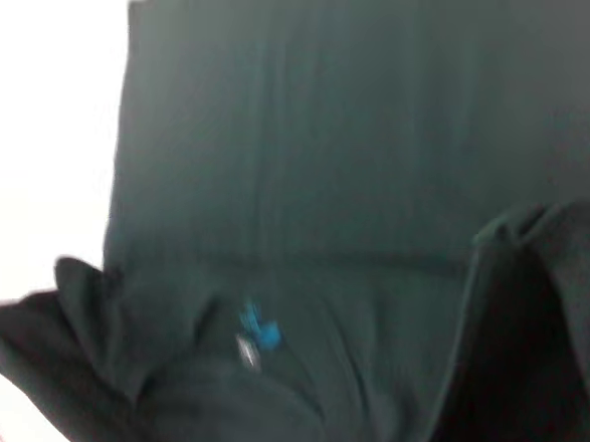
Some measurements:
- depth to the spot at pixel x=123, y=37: 672mm
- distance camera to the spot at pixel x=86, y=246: 655mm
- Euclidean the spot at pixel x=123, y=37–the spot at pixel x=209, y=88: 228mm
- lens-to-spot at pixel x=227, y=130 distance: 467mm
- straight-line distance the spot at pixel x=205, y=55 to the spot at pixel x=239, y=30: 50mm
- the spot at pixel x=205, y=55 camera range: 515mm
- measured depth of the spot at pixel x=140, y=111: 602mm
